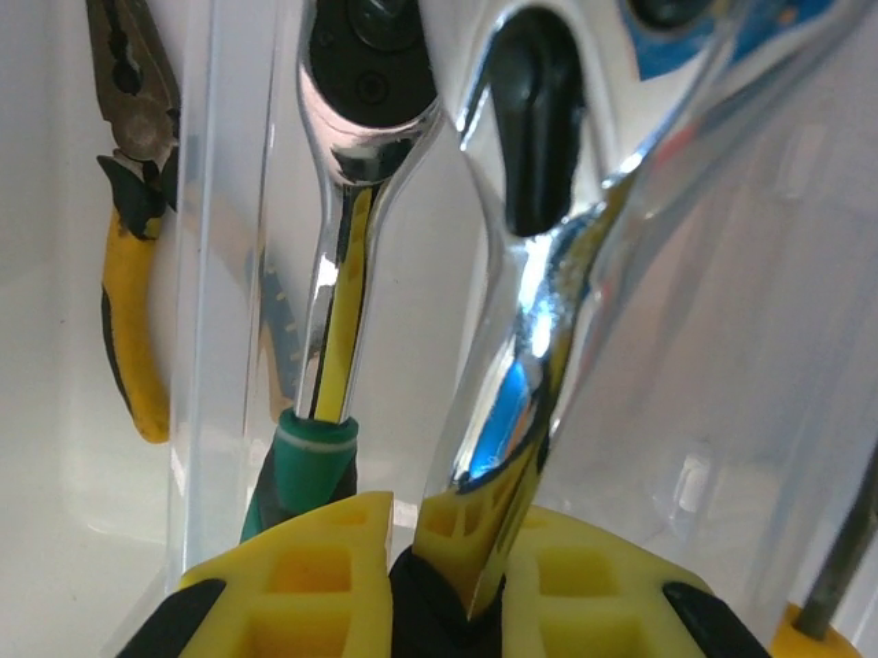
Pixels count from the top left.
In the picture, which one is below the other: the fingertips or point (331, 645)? point (331, 645)
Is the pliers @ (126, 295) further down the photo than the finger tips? no
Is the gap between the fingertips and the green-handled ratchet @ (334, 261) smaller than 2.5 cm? no
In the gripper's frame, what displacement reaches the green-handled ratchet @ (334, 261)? left by 2.0 cm, up by 3.9 cm and forward by 2.4 cm
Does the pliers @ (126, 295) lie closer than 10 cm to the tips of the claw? no
